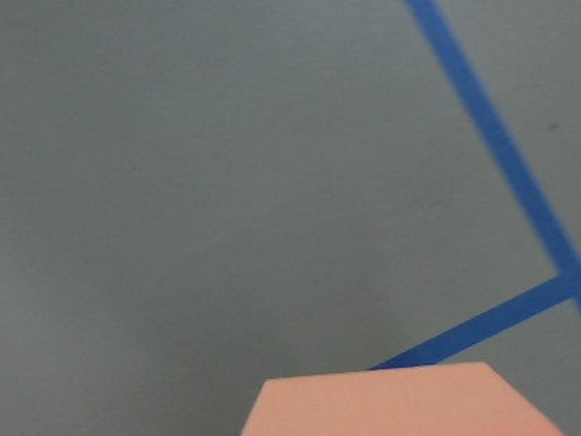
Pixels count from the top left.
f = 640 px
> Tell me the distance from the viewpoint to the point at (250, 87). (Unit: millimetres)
254 millimetres
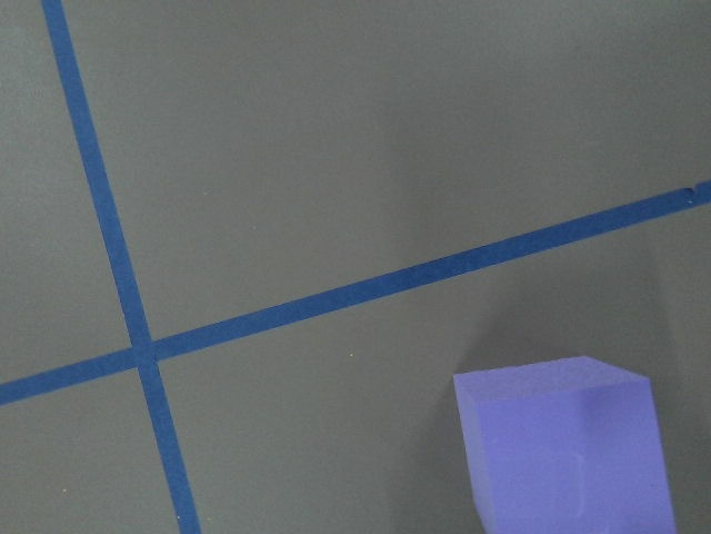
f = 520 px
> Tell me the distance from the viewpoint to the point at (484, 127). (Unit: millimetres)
244 millimetres
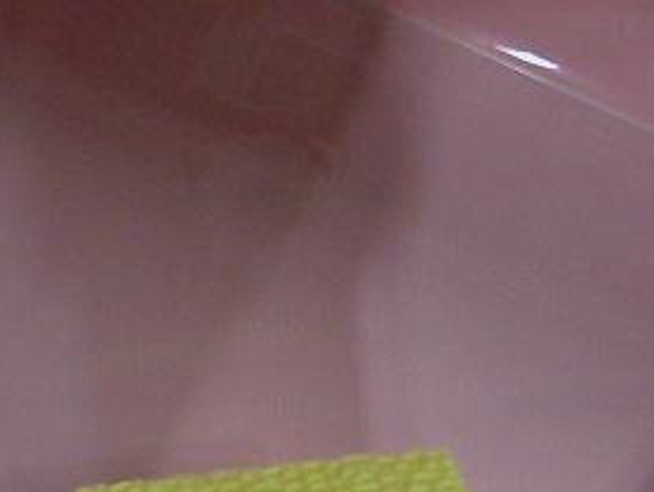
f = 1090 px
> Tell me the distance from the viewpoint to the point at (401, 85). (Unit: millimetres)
218 millimetres
